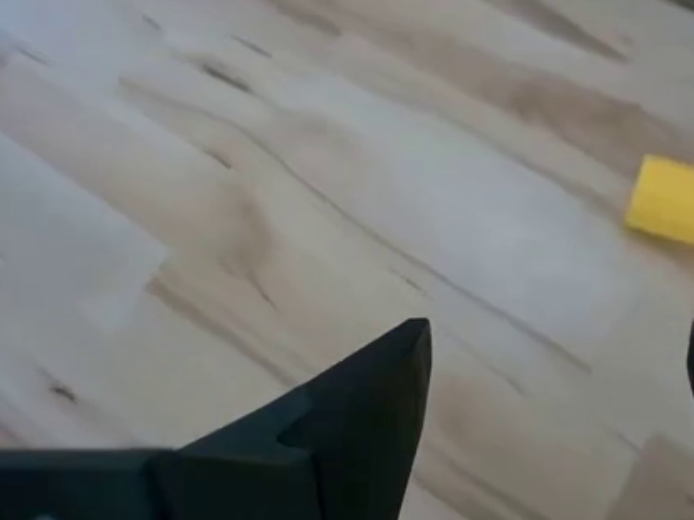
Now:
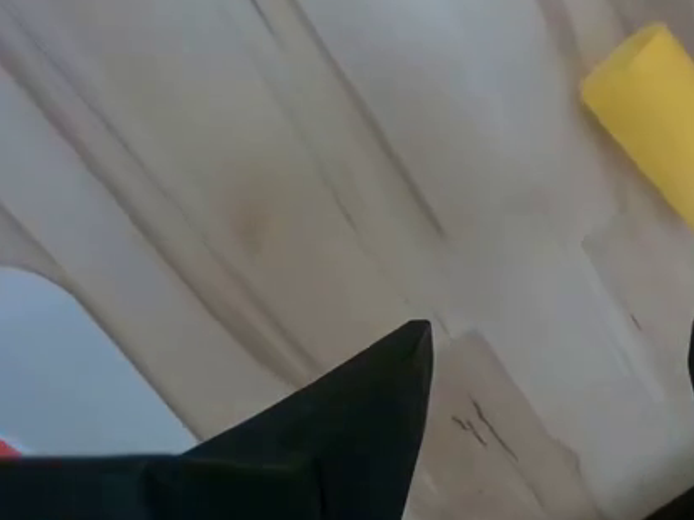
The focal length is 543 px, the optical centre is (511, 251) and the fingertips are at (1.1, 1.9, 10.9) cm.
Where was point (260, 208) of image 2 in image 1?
[458, 406]
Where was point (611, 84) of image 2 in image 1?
[638, 205]
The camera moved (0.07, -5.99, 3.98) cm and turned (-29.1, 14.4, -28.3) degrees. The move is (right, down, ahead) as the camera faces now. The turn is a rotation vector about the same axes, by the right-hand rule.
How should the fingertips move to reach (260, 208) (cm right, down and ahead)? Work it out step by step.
Same point in image 1: (458, 406)
Lens distortion: small
Corrected for the turn = (458, 406) rotated by (29.1, -14.4, 28.3) degrees = (313, 51)
Parallax in y = 51 - 208 = -157 px
Pixels from centre = 51 - 251 = -200 px
Depth = (focal length * move down - pixels from centre * move ahead) / parallax = (543 * (-5.99) - (-200) * 3.98) / (-157) = (-3252.57 - (-796)) / (-157) = -2456.57 / (-157) = 15.6 cm
Right of the camera = (x - centre x) * depth / focal length = (260 - 511) * 15.6 / 543 = -7.2 cm
Down from the camera = (y - centre y) * depth / focal length = (208 - 251) * 15.6 / 543 = -1.2 cm
Offset = (right, down, depth) - fingertips = (-7.2, -1.2, 15.6) - (1.1, 1.9, 10.9) = (-8.3, -3.1, 4.7) cm
Between the fingers? no
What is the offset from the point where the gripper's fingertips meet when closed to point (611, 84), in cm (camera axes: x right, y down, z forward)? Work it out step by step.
Same point in image 1: (638, 205)
Lens distortion: small
Corrected for the turn = (638, 205) rotated by (29.1, -14.4, 28.3) degrees = (592, -49)
Parallax in y = -49 - 84 = -133 px
Pixels from centre = -49 - 251 = -300 px
Depth = (focal length * move down - pixels from centre * move ahead) / parallax = (543 * (-5.99) - (-300) * 3.98) / (-133) = (-3252.57 - (-1194)) / (-133) = -2058.57 / (-133) = 15.5 cm
Right of the camera = (x - centre x) * depth / focal length = (611 - 511) * 15.5 / 543 = 2.9 cm
Down from the camera = (y - centre y) * depth / focal length = (84 - 251) * 15.5 / 543 = -4.8 cm
Offset = (right, down, depth) - fingertips = (2.9, -4.8, 15.5) - (1.1, 1.9, 10.9) = (1.8, -6.7, 4.6) cm
Between the fingers? no
